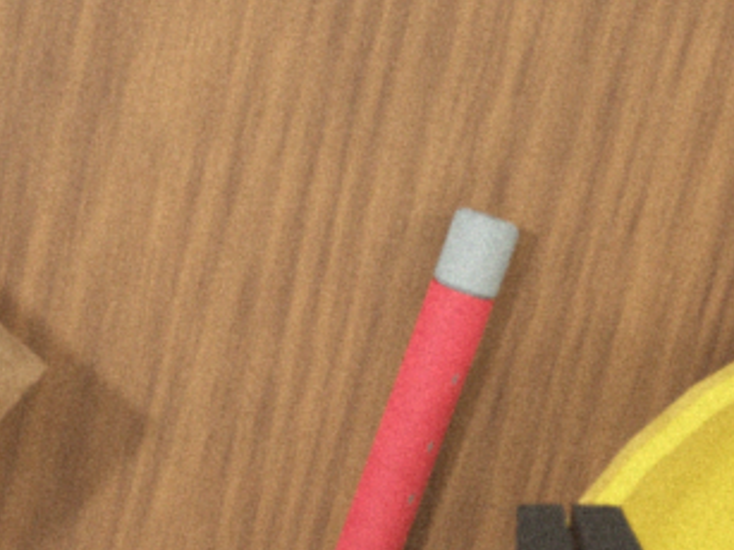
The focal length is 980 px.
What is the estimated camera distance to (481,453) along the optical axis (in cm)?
17.9

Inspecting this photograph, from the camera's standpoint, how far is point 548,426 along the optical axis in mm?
178

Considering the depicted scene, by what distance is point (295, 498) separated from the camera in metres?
0.181

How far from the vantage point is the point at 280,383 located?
178 mm

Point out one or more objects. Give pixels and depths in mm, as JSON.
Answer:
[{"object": "marker", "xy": [378, 524], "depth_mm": 170}]

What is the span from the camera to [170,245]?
0.175m

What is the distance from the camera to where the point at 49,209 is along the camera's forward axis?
0.174 metres

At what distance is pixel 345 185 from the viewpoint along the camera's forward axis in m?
0.172
